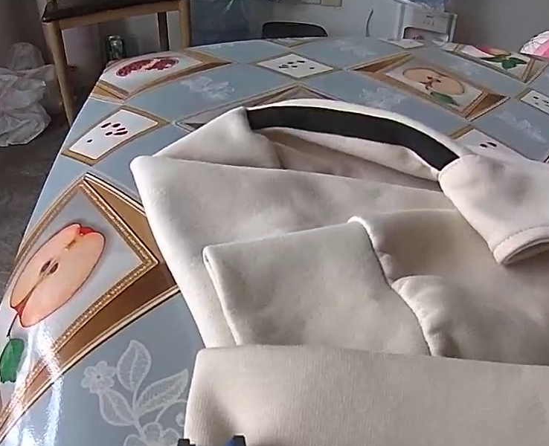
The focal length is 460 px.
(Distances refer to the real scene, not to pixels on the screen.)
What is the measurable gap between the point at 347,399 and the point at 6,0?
1765mm

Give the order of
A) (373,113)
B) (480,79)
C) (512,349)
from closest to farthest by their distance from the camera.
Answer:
(512,349) → (373,113) → (480,79)

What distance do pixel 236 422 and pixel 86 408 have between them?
6.4 cm

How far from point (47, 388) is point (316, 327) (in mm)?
108

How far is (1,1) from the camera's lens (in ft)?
4.249

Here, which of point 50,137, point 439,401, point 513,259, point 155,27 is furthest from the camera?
point 155,27

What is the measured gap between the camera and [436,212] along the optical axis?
0.219 metres

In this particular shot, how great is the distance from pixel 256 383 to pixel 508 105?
0.438 metres

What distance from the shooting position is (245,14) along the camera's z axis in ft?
5.310

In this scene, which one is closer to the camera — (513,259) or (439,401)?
(439,401)

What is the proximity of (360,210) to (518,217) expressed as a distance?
81 millimetres

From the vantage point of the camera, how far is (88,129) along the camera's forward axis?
0.344m

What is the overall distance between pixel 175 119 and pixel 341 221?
167 millimetres

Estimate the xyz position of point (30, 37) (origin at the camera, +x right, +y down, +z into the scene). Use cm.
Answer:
(-86.6, -77.1, 147.9)

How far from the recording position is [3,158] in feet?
3.945

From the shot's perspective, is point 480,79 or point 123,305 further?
point 480,79

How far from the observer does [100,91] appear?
1.336 ft

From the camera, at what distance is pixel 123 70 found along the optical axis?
43.7cm

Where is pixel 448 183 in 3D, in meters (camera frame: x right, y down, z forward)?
(0.090, -0.024, 0.227)

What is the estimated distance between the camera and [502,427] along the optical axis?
118 millimetres

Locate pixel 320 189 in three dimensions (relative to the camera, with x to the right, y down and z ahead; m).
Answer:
(0.024, -0.018, 0.236)

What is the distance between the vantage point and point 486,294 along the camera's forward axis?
0.182 meters

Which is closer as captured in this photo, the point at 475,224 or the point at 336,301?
the point at 336,301
